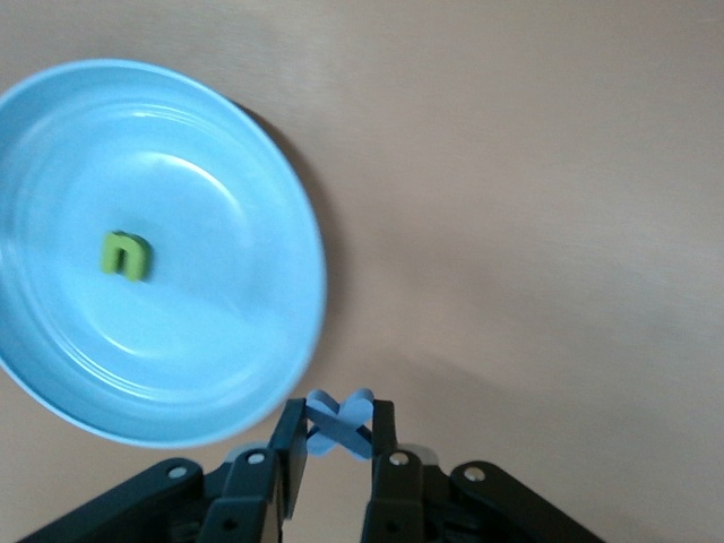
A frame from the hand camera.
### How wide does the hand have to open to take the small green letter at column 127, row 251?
2.5 cm

